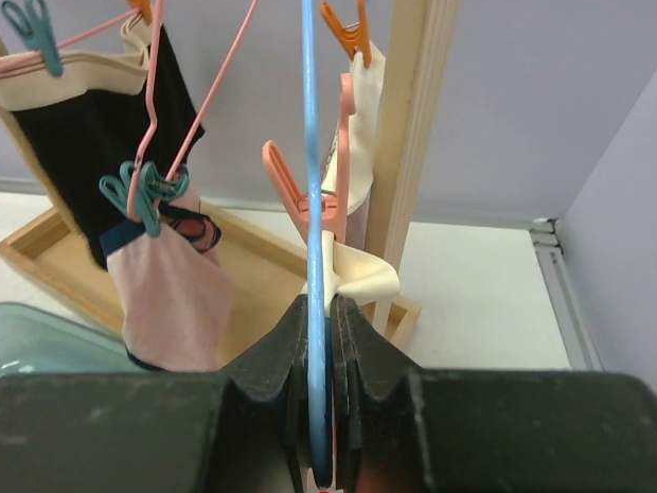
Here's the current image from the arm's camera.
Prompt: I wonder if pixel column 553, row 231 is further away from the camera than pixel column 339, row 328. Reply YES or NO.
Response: YES.

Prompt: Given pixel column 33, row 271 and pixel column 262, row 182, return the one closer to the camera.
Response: pixel column 33, row 271

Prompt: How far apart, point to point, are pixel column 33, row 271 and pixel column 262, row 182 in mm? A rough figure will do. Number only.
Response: 363

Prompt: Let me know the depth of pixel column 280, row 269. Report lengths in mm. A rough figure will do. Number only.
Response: 635

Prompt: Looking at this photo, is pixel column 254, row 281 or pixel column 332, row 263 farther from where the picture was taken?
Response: pixel column 254, row 281

